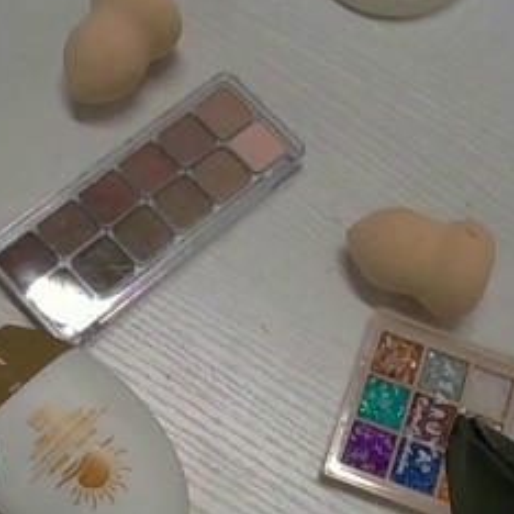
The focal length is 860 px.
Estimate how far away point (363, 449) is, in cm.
32.5
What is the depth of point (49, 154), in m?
0.355
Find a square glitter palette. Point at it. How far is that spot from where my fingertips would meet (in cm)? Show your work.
Where the fingertips would meet: pixel (218, 438), depth ≈ 14.9 cm
Square glitter palette: pixel (418, 378), depth ≈ 33.6 cm
Forward = object depth − fingertip depth = 33.6 − 14.9 = 18.7 cm
Right of the fingertips ≈ 7.0 cm
Down from the fingertips ≈ -0.2 cm
Total distance = √(forward² + right² + down²) = √(18.7² + 7.0² + (-0.2)²) = 20.0 cm
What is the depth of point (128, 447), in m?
0.298
